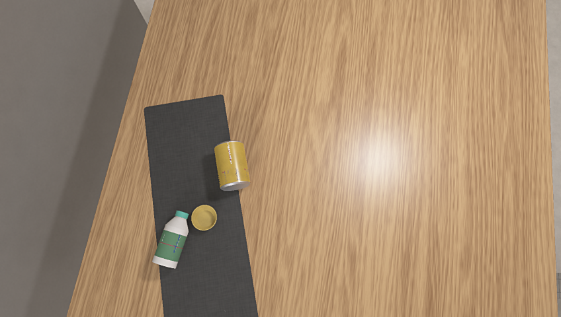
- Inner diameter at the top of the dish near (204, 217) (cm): 5.8
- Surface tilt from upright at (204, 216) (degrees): 90
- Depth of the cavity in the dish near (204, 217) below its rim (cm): 1.9
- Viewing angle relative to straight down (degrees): 15
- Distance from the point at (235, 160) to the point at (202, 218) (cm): 17.0
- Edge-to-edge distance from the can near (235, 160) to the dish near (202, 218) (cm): 4.9
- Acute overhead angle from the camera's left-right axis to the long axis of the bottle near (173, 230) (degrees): 74
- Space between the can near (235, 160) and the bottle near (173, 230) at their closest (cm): 9.7
